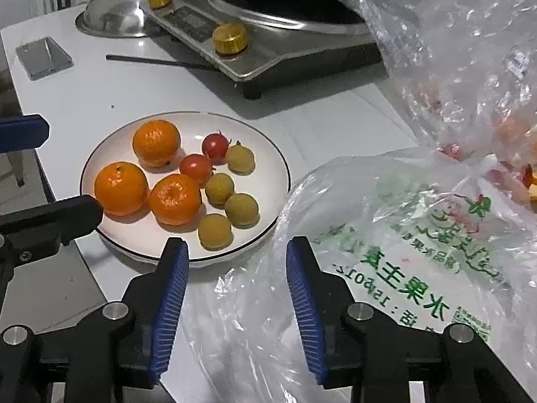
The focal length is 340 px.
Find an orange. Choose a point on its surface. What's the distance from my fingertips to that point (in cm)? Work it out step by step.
Where the fingertips would meet: pixel (239, 251), depth ~ 12.9 cm
Orange: pixel (174, 202), depth ~ 25.2 cm
Forward = object depth - fingertip depth = 25.2 - 12.9 = 12.3 cm
Right of the fingertips ~ -4.7 cm
Down from the fingertips ~ -0.2 cm
Distance = sqrt(forward**2 + right**2 + down**2) = sqrt(12.3**2 + (-4.7)**2 + (-0.2)**2) = 13.2 cm
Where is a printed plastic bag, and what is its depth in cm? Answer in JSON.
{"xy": [425, 238], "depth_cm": 28.3}
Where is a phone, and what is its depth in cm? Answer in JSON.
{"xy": [44, 56], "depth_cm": 51.0}
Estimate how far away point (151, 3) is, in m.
0.51
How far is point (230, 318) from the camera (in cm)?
22.0
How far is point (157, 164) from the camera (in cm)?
30.8
